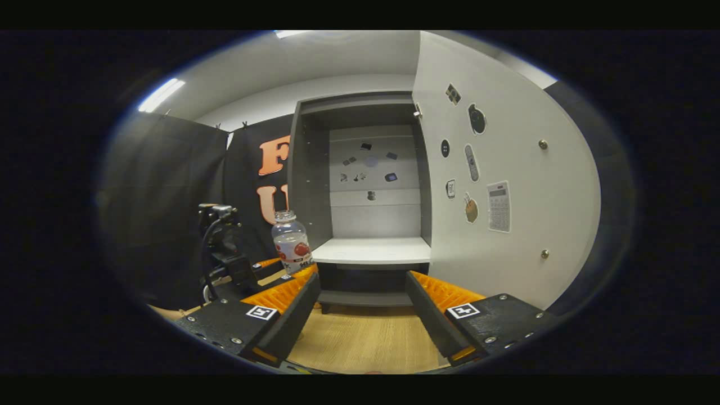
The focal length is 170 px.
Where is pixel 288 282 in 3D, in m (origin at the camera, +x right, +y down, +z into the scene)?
(-0.059, 0.062, 0.120)

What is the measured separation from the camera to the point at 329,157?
0.730 metres

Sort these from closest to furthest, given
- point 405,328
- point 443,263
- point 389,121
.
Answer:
point 443,263, point 405,328, point 389,121

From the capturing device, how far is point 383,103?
0.412 metres

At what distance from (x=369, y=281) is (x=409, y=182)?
49.4cm

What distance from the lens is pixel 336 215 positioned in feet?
2.475

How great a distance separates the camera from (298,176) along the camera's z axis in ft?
1.596

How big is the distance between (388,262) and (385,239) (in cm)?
24.3

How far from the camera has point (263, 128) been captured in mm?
907

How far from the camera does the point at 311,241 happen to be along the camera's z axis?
0.563m

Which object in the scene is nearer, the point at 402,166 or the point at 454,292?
the point at 454,292

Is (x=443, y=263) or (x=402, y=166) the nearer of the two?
(x=443, y=263)

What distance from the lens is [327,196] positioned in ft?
2.354

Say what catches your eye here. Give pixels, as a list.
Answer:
- desk (360,343)

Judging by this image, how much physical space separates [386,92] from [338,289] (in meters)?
0.813

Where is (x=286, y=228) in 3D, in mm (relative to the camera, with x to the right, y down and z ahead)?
(-152, 28, 327)

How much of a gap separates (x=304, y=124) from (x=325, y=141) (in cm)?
19.8

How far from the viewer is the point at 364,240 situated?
698mm
